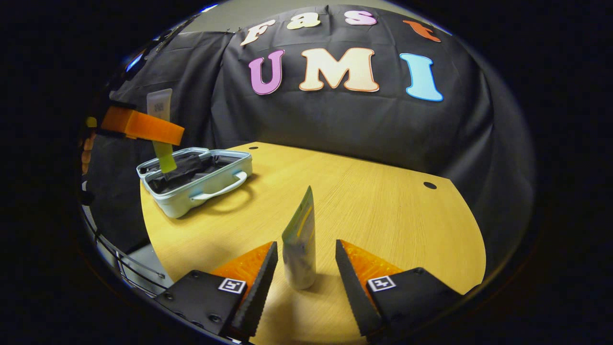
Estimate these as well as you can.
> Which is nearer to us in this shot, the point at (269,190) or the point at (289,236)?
The nearer one is the point at (289,236).
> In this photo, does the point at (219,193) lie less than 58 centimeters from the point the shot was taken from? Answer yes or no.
Yes.
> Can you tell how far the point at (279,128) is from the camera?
Roughly 79.3 centimeters.
